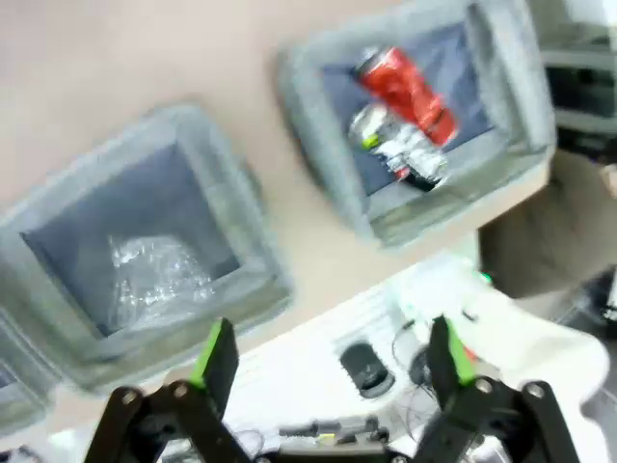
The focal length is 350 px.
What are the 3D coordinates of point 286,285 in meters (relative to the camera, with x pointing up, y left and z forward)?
(-0.047, 0.026, 0.339)

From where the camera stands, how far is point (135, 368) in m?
0.338

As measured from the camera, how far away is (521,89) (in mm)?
340

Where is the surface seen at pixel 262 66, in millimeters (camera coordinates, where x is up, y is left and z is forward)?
(168, 50, 314)

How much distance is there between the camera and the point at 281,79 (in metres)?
0.296

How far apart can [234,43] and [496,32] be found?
0.287m

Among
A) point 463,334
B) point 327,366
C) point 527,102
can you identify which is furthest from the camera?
point 327,366

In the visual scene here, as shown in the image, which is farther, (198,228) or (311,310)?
(311,310)

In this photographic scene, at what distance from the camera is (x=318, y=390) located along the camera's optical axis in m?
0.726

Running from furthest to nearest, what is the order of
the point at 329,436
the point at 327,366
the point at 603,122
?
the point at 603,122, the point at 329,436, the point at 327,366

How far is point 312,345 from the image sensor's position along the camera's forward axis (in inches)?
26.37

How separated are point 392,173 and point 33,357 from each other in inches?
17.81

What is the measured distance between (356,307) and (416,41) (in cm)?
48.0

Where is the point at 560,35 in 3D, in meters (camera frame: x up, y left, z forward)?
(1.083, -1.330, 1.308)

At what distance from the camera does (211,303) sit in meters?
0.381

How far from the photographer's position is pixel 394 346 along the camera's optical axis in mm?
739

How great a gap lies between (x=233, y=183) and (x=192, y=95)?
0.105 m

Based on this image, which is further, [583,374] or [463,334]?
[463,334]

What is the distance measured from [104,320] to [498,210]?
0.574m

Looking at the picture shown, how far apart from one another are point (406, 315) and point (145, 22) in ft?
2.158

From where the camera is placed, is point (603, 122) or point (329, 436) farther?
point (603, 122)

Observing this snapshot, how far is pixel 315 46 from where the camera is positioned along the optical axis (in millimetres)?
268

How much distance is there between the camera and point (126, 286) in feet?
1.119
